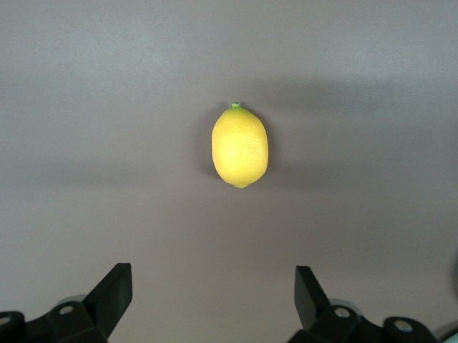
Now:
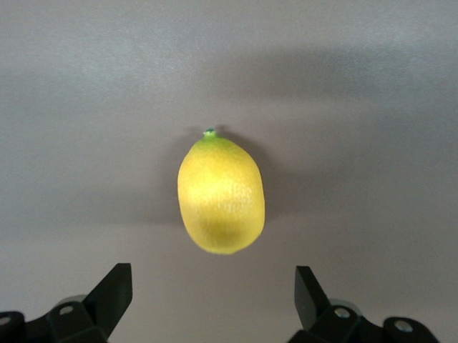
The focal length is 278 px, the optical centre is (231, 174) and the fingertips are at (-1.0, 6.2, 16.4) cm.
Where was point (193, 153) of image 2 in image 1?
[225, 115]
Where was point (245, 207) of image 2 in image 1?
[257, 151]
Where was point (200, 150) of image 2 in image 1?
[230, 114]
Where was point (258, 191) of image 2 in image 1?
[265, 143]
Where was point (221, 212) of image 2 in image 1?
[241, 152]
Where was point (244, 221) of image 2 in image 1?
[255, 161]
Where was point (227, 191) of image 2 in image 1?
[247, 139]
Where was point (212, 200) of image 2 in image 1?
[237, 144]
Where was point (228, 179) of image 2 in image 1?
[248, 131]
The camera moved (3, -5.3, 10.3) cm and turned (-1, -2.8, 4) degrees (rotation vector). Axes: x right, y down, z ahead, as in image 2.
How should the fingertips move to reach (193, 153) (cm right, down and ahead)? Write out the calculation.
Match in image 1: (225, 115)
Lens distortion: small
Corrected for the turn = (225, 115) rotated by (1, 2.8, -4) degrees = (234, 110)
Disparity in y = 110 − 153 = -43 px
Pixels from centre = 110 − 174 = -64 px
Depth = (focal length × move down − pixels from centre × move ahead) ÷ disparity = (278 × (-5.3) − (-64) × 10.3) ÷ (-43) = (-1473.4 − (-659.2)) ÷ (-43) = -814.2 ÷ (-43) = 18.9 cm
Right of the camera = (x − centre x) × depth ÷ focal length = (193 − 231) × 18.9 ÷ 278 = -2.6 cm
Down from the camera = (y − centre y) × depth ÷ focal length = (153 − 174) × 18.9 ÷ 278 = -1.4 cm
Offset = (right, down, depth) − fingertips = (-2.6, -1.4, 18.9) − (-1.0, 6.2, 16.4) = (-1.6, -7.6, 2.5) cm
Between the fingers? no
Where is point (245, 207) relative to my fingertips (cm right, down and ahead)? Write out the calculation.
Match in image 1: (257, 151)
Lens distortion: small
Corrected for the turn = (257, 151) rotated by (1, 2.8, -4) degrees = (269, 144)
Disparity in y = 144 − 207 = -63 px
Pixels from centre = 144 − 174 = -30 px
Depth = (focal length × move down − pixels from centre × move ahead) ÷ disparity = (278 × (-5.3) − (-30) × 10.3) ÷ (-63) = (-1473.4 − (-309)) ÷ (-63) = -1164.4 ÷ (-63) = 18.5 cm
Right of the camera = (x − centre x) × depth ÷ focal length = (245 − 231) × 18.5 ÷ 278 = 0.9 cm
Down from the camera = (y − centre y) × depth ÷ focal length = (207 − 174) × 18.5 ÷ 278 = 2.2 cm
Offset = (right, down, depth) − fingertips = (0.9, 2.2, 18.5) − (-1.0, 6.2, 16.4) = (1.9, -4.0, 2.1) cm
Between the fingers? no
